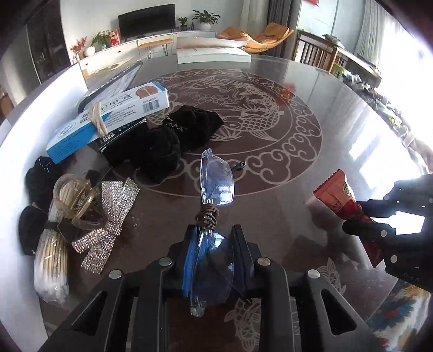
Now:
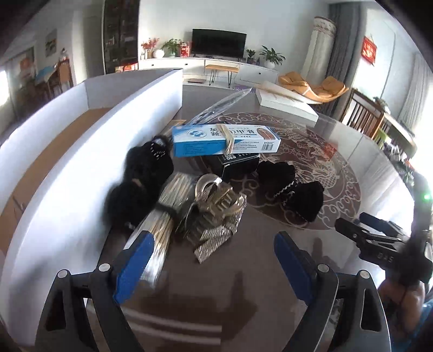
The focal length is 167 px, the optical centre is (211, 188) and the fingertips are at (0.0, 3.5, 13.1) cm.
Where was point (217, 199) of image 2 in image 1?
[73, 201]
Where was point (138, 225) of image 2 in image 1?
[36, 250]
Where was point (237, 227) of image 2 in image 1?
[121, 223]
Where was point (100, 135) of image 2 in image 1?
out of view
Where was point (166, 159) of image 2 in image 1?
[54, 168]
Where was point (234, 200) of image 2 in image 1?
[88, 197]
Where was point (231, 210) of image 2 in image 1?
[84, 210]
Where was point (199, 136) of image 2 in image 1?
[67, 131]
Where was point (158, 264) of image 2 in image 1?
[57, 285]
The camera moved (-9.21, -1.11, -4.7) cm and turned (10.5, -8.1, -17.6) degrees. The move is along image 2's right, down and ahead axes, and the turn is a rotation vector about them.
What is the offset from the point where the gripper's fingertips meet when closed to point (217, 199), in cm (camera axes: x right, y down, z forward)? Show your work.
Match in image 1: (73, 201)
Lens distortion: too large to triangulate
Estimated depth ≈ 15.0 cm
Right of the camera = (x − centre x) × depth ÷ focal length = (217 − 211) × 15.0 ÷ 167 = 0.5 cm
Down from the camera = (y − centre y) × depth ÷ focal length = (199 − 188) × 15.0 ÷ 167 = 1.0 cm
From the fingertips = (right, down, depth) − fingertips = (0.5, 1.0, 15.0) − (0.0, 3.5, 13.1) = (0.5, -2.5, 1.9) cm
Between the fingers? no
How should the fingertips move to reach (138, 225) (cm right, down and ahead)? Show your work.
Match in image 1: (36, 250)
Lens distortion: too large to triangulate
Estimated depth ≈ 13.9 cm
Right of the camera ≈ -6.6 cm
Down from the camera ≈ 3.4 cm
From the fingertips = (right, down, depth) − fingertips = (-6.6, 3.4, 13.9) − (0.0, 3.5, 13.1) = (-6.6, -0.1, 0.8) cm
Between the fingers? no
